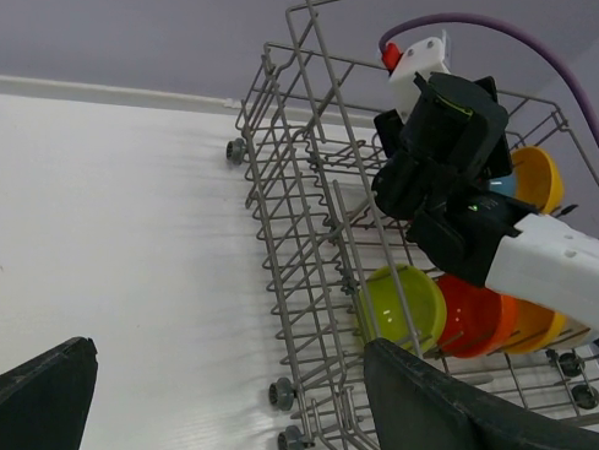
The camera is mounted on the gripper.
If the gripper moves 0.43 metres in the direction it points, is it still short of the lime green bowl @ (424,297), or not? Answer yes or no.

no

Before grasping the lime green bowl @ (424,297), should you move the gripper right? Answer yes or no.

yes

